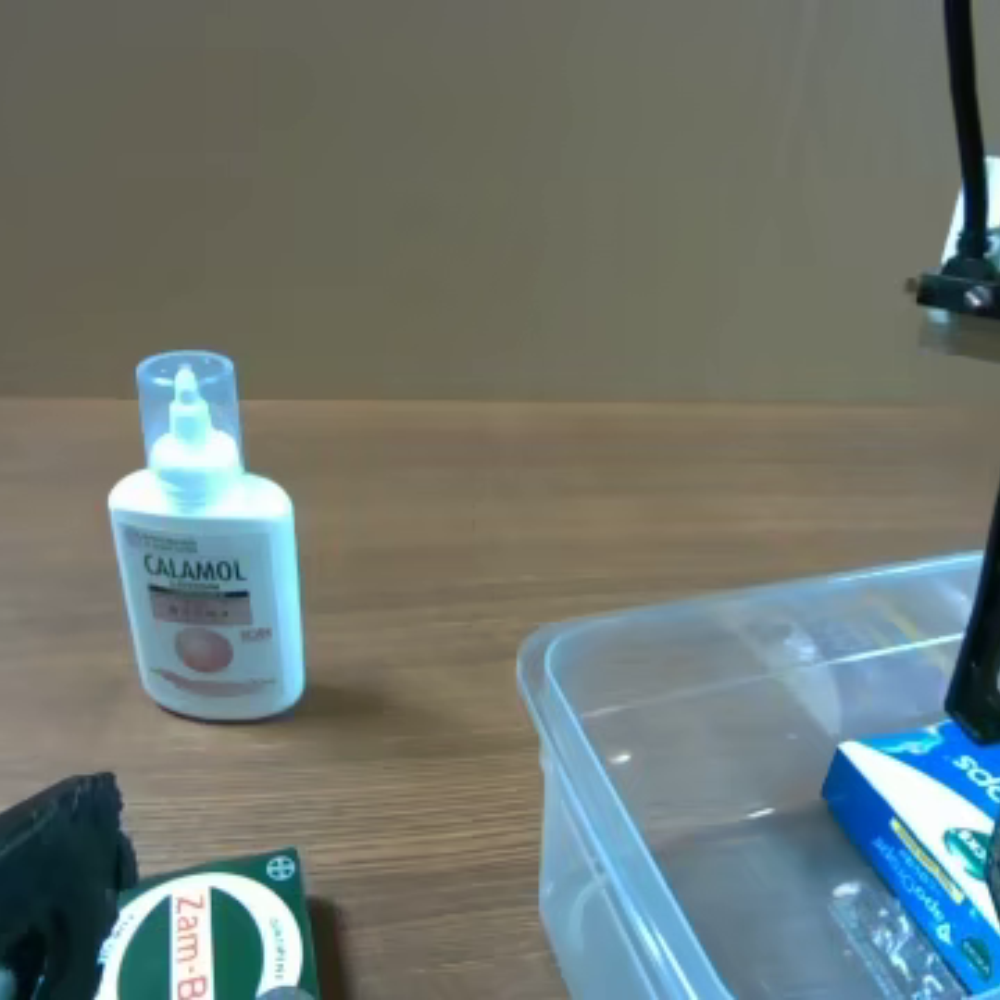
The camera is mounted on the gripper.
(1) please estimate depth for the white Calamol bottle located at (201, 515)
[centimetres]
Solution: The camera is 29.4 cm from the white Calamol bottle located at (201, 515).
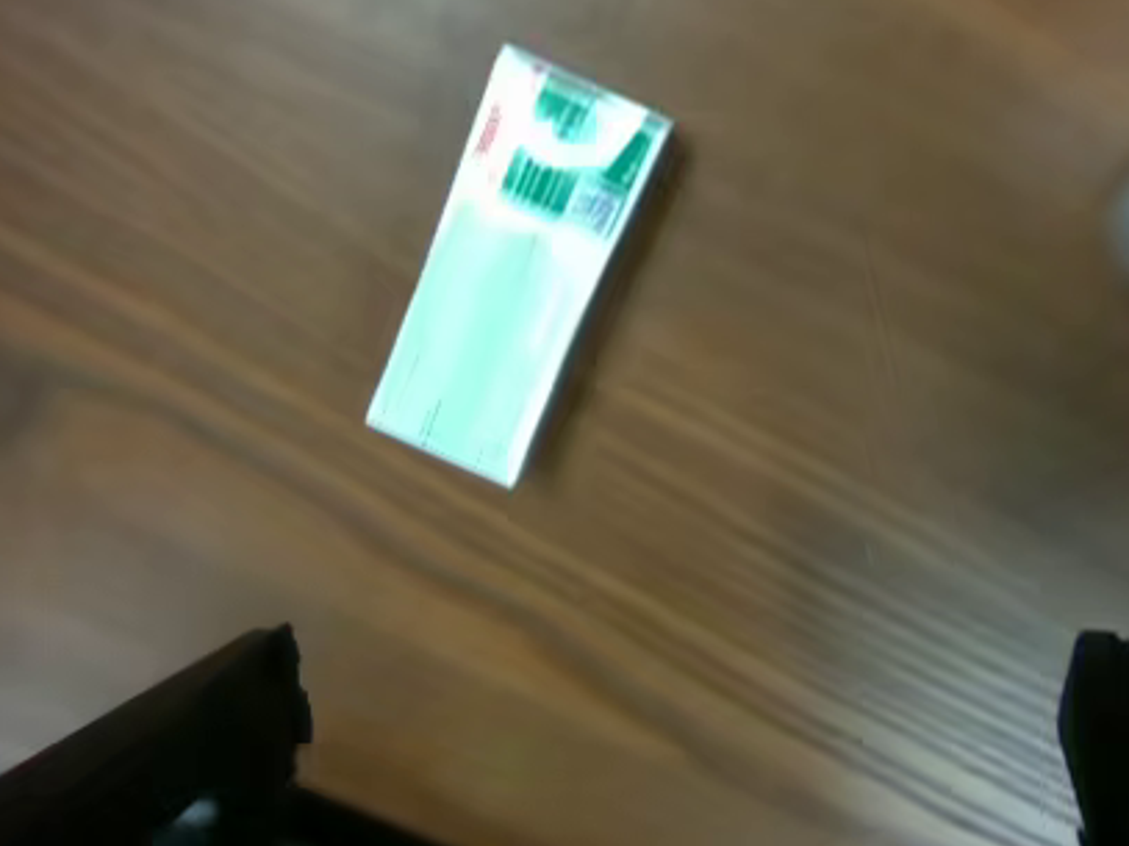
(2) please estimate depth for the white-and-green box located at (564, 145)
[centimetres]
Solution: The camera is 24.8 cm from the white-and-green box located at (564, 145).
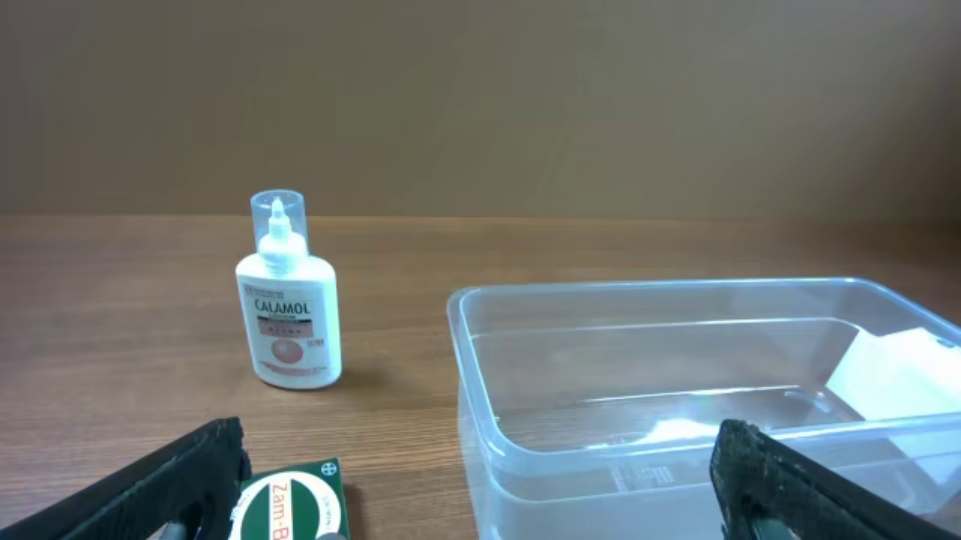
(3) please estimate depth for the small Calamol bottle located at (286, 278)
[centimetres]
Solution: The camera is 29.4 cm from the small Calamol bottle located at (286, 278).
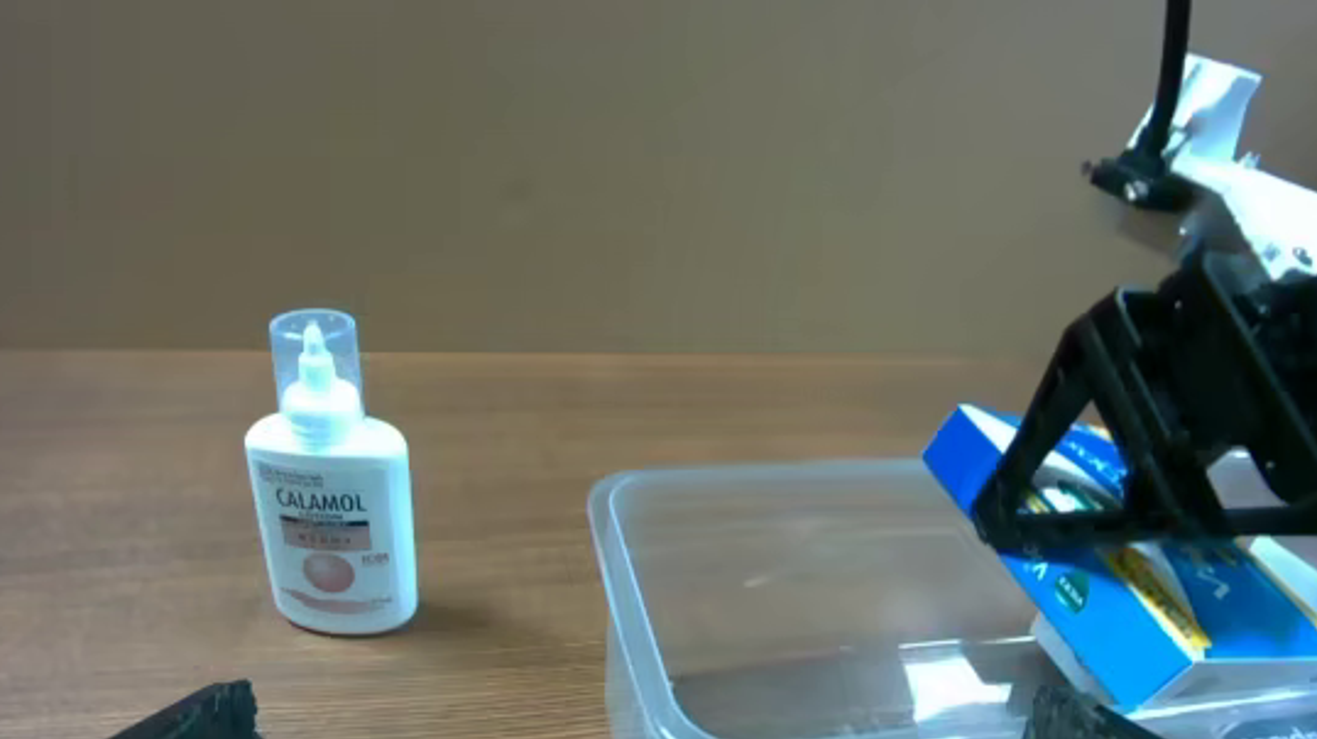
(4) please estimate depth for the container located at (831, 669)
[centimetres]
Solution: The camera is 35.1 cm from the container located at (831, 669).
